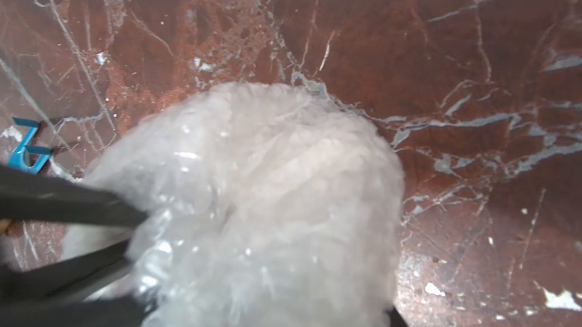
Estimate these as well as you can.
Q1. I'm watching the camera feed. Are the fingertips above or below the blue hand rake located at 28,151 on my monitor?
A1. below

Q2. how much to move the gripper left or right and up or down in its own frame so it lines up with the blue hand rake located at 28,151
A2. 29.0 centimeters to the left, 5.4 centimeters down

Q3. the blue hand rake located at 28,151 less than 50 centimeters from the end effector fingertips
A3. yes

